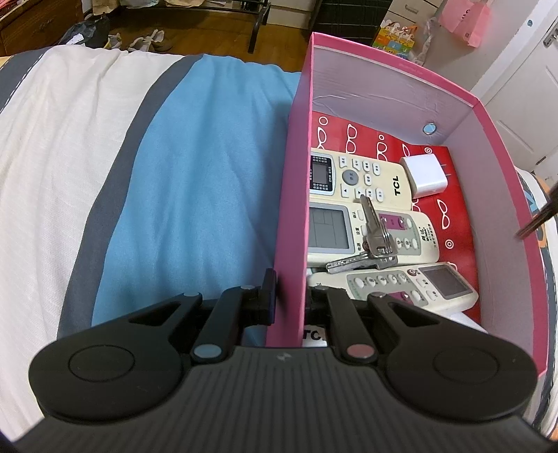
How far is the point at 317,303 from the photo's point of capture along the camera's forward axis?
0.098m

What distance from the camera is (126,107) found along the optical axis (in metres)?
0.234

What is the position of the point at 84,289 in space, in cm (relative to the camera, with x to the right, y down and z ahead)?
(-15.3, 5.4, 15.5)

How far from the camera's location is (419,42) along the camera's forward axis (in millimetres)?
1134

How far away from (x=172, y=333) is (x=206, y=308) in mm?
23

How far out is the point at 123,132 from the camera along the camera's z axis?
8.66 inches

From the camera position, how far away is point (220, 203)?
0.696 feet

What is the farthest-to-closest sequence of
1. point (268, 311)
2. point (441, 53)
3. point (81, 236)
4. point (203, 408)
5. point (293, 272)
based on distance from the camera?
point (441, 53) → point (81, 236) → point (293, 272) → point (268, 311) → point (203, 408)

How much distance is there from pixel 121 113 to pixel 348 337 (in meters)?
0.294

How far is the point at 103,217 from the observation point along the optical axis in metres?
0.182

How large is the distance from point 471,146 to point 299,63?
101.5cm

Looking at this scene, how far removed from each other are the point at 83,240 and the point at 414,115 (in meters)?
0.353

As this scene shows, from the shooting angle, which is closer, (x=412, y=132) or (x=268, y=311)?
(x=268, y=311)

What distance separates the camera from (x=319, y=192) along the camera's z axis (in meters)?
0.217

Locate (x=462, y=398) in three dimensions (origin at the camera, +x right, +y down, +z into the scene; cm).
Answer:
(4.0, 4.0, 3.7)

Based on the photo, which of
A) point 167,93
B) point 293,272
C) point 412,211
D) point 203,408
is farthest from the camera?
point 167,93

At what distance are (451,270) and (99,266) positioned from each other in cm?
29.0

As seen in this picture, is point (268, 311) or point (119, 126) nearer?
point (268, 311)

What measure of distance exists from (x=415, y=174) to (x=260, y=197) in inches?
6.06

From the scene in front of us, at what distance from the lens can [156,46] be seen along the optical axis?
32.83 inches

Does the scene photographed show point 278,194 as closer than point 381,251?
No

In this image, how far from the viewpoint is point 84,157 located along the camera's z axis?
0.197m

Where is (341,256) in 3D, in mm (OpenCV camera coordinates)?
(41, 26, 176)
